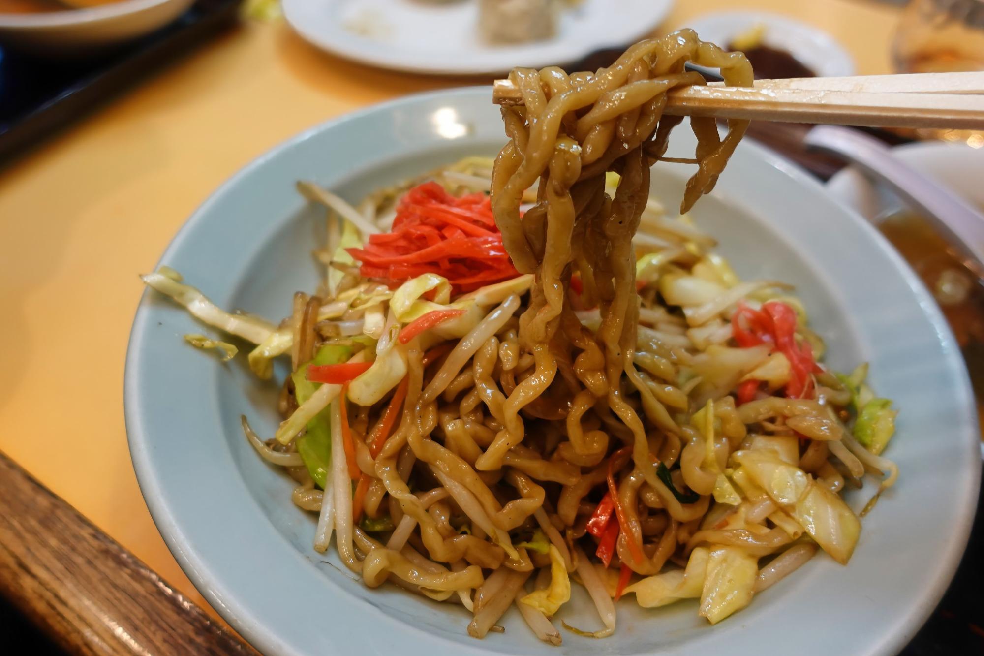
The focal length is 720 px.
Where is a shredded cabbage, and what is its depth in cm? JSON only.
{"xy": [322, 421], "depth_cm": 20.1}
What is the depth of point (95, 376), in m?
0.222
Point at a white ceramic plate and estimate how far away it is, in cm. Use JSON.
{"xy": [780, 38], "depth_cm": 38.2}
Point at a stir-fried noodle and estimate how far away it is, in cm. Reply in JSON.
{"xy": [564, 373], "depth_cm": 18.7}
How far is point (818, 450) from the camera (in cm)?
20.0
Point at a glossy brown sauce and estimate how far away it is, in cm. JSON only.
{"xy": [774, 63], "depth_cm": 34.8}
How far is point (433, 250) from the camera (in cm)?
20.7
